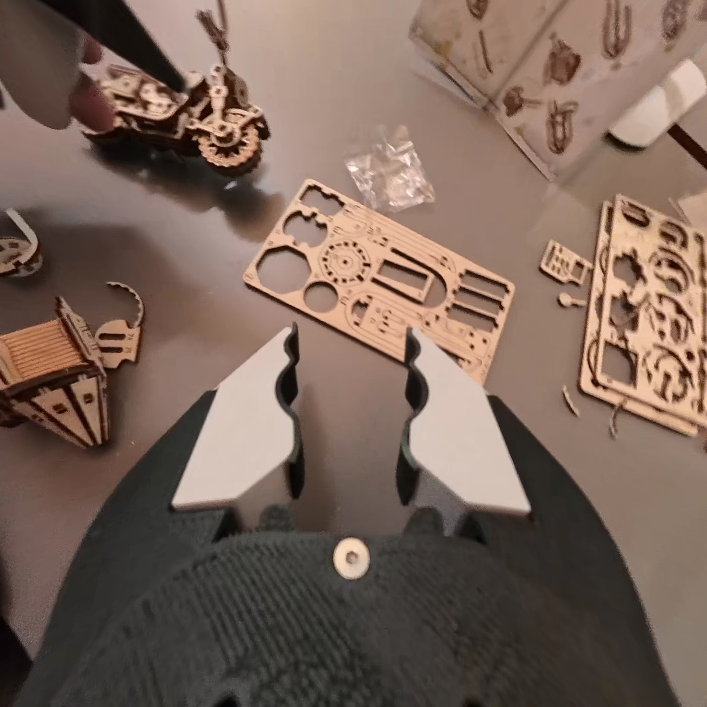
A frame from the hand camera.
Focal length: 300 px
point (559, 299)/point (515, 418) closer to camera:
point (515, 418)
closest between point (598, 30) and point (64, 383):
point (64, 383)
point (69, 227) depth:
0.18 m
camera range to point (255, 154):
0.17 m
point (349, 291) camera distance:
0.19 m
